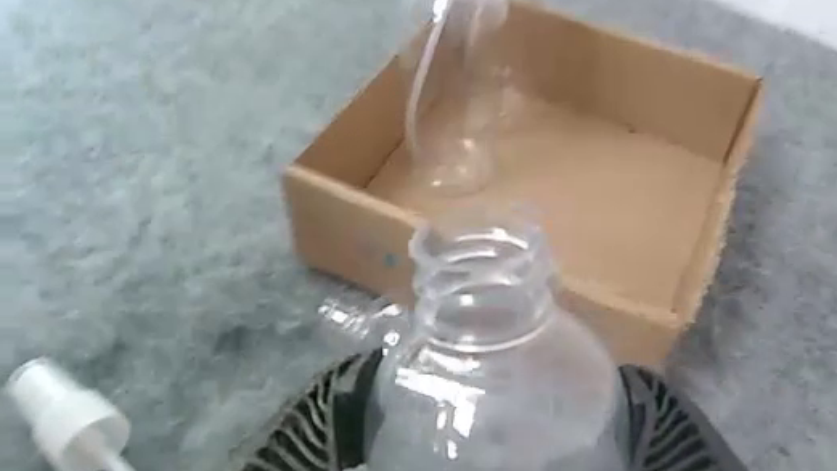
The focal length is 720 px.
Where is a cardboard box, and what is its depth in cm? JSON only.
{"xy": [627, 150], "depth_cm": 36.4}
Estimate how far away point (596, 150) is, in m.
0.362
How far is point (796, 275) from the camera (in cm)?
32.4
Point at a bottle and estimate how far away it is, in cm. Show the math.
Pixel: (498, 404)
Edge pixels: (368, 421), (624, 421)
Size in the image = 624 − 368 = 256 px
True size ≈ 4.1 cm
Depth = focal length × true size / size in the image = 720 × 4.1 / 256 = 11.5 cm
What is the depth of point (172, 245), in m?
0.301
